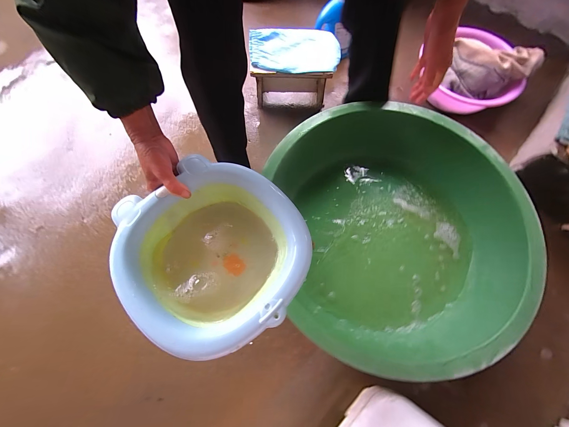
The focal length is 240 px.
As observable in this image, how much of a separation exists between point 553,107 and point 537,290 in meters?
0.78

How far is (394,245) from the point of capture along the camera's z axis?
77.3 centimetres

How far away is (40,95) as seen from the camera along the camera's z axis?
0.97 m

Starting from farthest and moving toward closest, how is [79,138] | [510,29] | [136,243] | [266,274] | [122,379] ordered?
[510,29] → [79,138] → [122,379] → [266,274] → [136,243]

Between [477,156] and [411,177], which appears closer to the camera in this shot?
[477,156]

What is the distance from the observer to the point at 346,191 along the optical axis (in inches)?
33.88

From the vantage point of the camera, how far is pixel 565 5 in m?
0.99

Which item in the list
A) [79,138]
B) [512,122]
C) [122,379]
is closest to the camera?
[122,379]

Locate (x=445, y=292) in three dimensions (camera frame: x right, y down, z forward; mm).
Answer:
(481, 237, 717)

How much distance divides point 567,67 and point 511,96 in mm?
421

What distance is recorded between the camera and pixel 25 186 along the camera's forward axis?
0.82 meters

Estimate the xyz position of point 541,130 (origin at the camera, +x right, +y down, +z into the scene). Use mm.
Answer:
(919, -295, 859)

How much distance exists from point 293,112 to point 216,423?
1.08 meters

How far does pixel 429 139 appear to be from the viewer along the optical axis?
81.3 cm

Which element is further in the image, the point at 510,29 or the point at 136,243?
the point at 510,29

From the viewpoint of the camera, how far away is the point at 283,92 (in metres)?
0.98

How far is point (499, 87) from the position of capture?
0.88m

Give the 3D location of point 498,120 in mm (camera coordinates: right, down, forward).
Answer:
(932, -402, 1043)

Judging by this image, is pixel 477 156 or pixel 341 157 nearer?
pixel 477 156

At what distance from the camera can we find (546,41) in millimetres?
1042

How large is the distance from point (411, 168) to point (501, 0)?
3.346ft

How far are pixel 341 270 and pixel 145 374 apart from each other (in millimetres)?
644

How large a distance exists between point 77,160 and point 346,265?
39.86 inches
